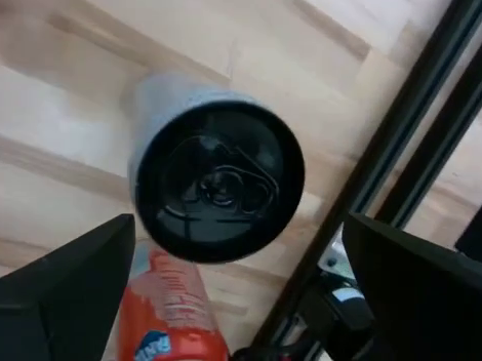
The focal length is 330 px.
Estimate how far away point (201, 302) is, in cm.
21.8
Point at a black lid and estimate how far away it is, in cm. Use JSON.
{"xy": [221, 176], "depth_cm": 10.5}
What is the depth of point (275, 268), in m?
0.324
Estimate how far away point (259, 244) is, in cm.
11.5
